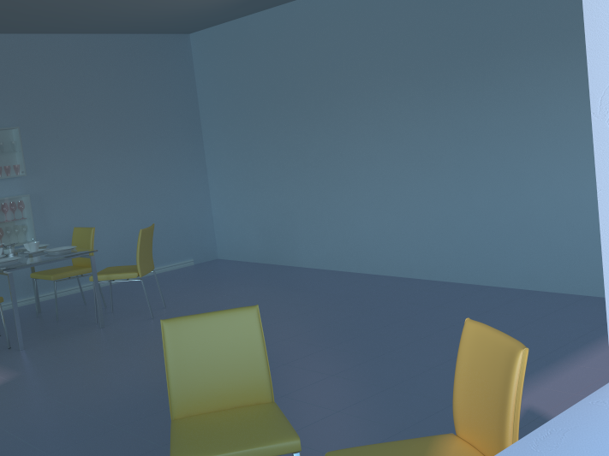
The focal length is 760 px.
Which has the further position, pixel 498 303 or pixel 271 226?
pixel 271 226

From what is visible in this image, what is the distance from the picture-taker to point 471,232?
18.8 feet

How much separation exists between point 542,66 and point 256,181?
337 centimetres

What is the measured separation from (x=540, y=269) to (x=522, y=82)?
1.30m

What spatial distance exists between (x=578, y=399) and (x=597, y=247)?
6.18 feet

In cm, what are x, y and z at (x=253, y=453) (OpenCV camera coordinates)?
(-15, 66, 225)

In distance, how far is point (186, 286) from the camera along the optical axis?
278 inches

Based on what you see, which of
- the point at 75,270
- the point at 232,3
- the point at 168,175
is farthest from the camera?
the point at 168,175

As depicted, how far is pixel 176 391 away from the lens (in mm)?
2572

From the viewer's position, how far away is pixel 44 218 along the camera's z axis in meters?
7.13

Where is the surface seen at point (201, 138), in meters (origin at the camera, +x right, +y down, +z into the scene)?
(-1.14, -0.99, 8.34)

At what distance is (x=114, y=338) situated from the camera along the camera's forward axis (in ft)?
17.6

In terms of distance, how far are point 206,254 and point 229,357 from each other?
585cm

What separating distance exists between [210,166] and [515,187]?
12.8 feet

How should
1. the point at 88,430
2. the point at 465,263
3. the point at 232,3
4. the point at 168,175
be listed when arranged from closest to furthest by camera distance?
1. the point at 88,430
2. the point at 465,263
3. the point at 232,3
4. the point at 168,175

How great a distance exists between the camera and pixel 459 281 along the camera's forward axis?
19.3 ft

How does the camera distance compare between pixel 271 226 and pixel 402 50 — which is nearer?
pixel 402 50

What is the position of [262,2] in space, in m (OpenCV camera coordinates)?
(-0.38, -2.05, 6.87)

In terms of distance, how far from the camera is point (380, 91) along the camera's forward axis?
6218mm

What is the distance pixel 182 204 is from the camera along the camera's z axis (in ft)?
26.9

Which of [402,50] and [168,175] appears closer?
[402,50]

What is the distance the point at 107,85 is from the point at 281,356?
165 inches

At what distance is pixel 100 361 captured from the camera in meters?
4.79
